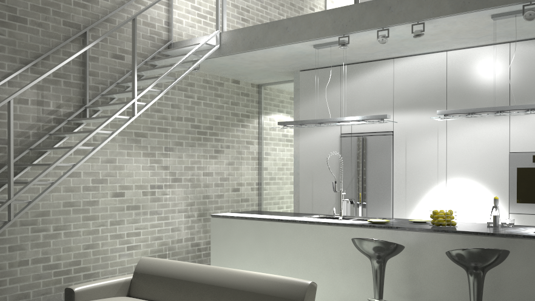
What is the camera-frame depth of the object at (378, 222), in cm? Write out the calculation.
Edge pixels: (368, 221), (389, 222)
Physical size across the line of sight ≈ 21.1 cm
Apparent size = √((389 - 368)² + (222 - 221)²) = 21 px
Focal length ≈ 540 px
Depth = focal length · physical size / apparent size = 540 · 21.1 / 21 = 542.6 cm
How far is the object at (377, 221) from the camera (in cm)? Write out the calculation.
Edge pixels: (367, 220), (389, 221)
Physical size across the line of sight ≈ 22.1 cm
Apparent size = √((389 - 367)² + (221 - 220)²) = 22 px
Depth = focal length · physical size / apparent size = 540 · 22.1 / 22 = 542.5 cm
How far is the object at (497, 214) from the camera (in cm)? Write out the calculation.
Edge pixels: (495, 196), (496, 227)
Physical size across the line of sight ≈ 29.3 cm
Apparent size = √((496 - 495)² + (227 - 196)²) = 31 px
Depth = focal length · physical size / apparent size = 540 · 29.3 / 31 = 510.4 cm
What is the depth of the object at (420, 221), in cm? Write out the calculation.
Edge pixels: (409, 221), (429, 221)
Physical size across the line of sight ≈ 21.1 cm
Apparent size = 429 - 409 = 20 px
Depth = focal length · physical size / apparent size = 540 · 21.1 / 20 = 569.7 cm
